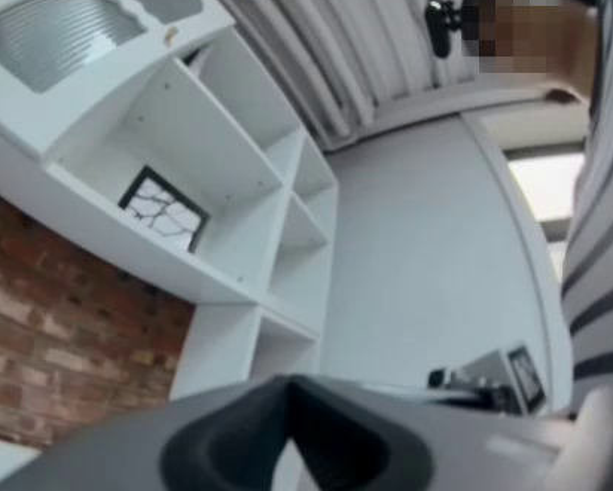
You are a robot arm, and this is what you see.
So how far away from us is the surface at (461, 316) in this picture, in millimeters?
About 745 mm

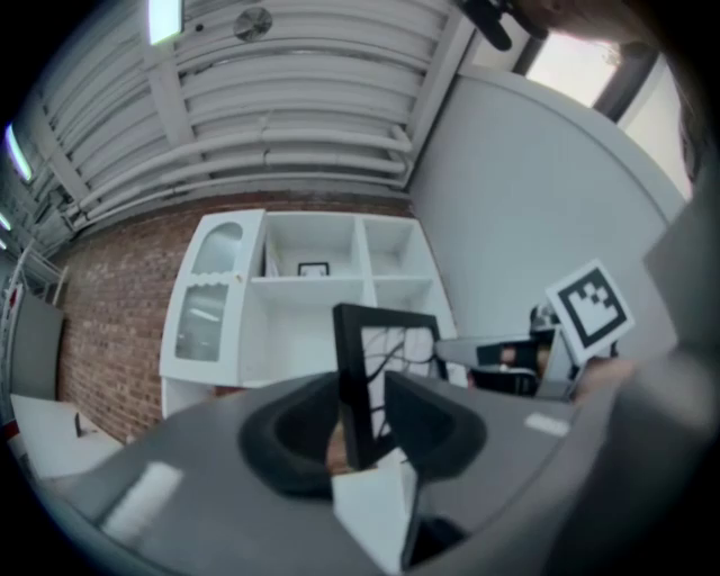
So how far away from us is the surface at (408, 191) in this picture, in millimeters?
About 1385 mm

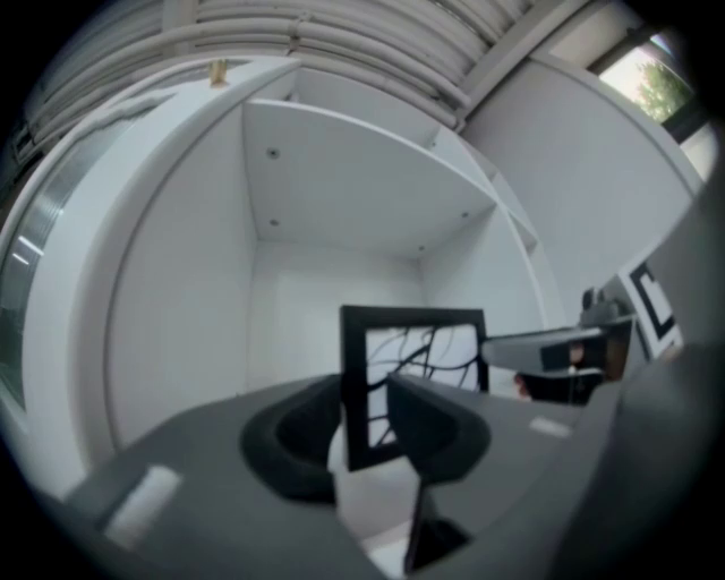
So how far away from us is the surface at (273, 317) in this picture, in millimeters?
About 270 mm

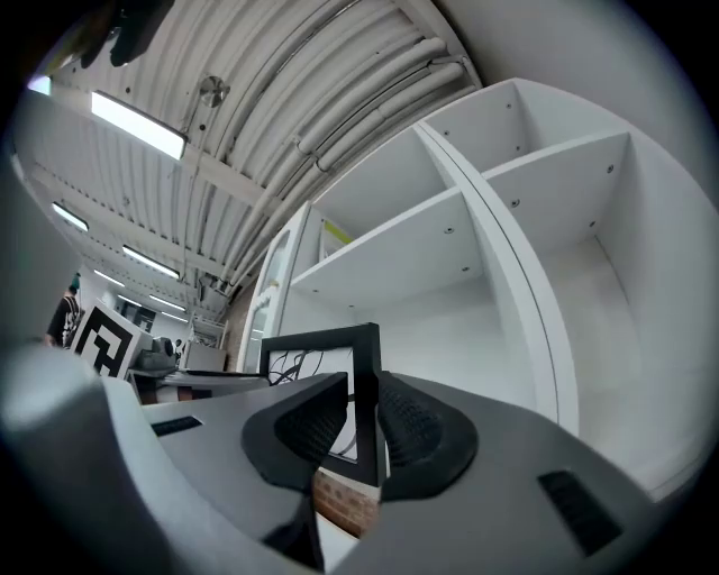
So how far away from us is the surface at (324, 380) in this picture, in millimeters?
About 94 mm

